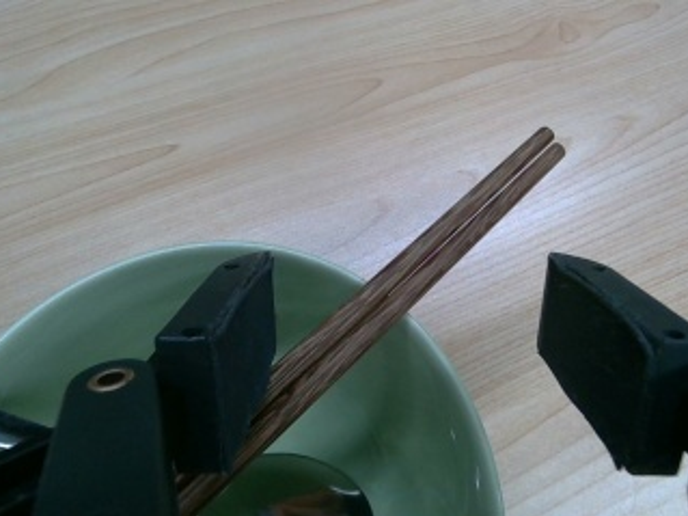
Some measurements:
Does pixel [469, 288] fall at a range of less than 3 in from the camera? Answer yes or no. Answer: no
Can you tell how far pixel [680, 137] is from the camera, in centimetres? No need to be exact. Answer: approx. 21 cm
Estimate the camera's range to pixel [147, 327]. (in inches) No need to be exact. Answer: approx. 5 in
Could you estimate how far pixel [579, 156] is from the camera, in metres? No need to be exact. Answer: approx. 0.21 m
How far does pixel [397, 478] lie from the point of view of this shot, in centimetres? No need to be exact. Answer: approx. 13 cm
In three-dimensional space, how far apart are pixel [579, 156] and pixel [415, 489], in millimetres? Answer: approx. 162 mm
